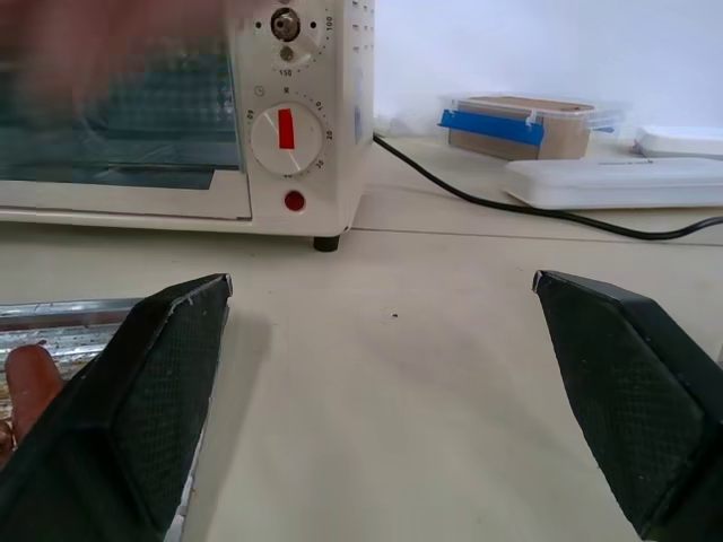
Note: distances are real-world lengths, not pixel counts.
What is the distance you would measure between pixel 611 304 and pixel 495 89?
0.661 metres

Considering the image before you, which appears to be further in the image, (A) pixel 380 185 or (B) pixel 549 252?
(A) pixel 380 185

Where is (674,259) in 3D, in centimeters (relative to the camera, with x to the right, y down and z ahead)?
(21.7, -0.7, 30.1)

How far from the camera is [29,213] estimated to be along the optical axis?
28.8cm

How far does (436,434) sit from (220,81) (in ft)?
0.761

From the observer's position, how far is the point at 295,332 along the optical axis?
0.232m

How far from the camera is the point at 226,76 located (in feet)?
0.882

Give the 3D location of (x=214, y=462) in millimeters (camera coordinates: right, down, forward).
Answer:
(-49, 67, 155)

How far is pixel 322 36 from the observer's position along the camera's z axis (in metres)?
0.241

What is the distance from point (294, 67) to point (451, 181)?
0.252m

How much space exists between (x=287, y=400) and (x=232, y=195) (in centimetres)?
14.3

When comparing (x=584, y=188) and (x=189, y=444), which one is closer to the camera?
(x=189, y=444)

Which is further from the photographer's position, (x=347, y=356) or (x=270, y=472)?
(x=347, y=356)

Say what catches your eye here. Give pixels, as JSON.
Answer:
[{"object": "black cable", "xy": [508, 206]}]

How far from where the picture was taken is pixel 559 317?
0.306 feet

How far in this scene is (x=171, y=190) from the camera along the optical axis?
27.5 cm

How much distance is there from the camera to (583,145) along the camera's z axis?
20.22 inches

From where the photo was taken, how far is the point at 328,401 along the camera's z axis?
0.185m
